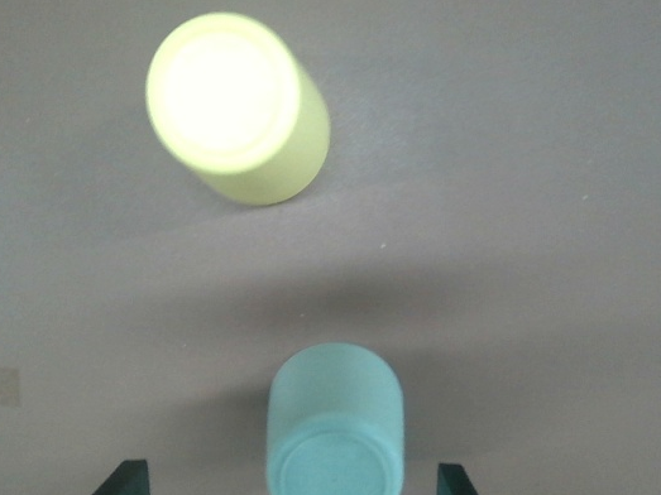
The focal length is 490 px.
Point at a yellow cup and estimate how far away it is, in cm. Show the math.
Position in the image: (235, 109)
Edges: (184, 163), (292, 55)
Size in the image = √((292 - 184)² + (163 - 55)²) = 153 px
Real size ≈ 5.5 cm
Distance from the camera = focal length · real size / size in the image = 490 · 5.5 / 153 = 17.6 cm
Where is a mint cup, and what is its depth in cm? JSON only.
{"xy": [334, 453], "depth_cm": 19.6}
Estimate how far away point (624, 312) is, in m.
0.267
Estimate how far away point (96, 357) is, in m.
0.276
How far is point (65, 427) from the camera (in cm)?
28.3
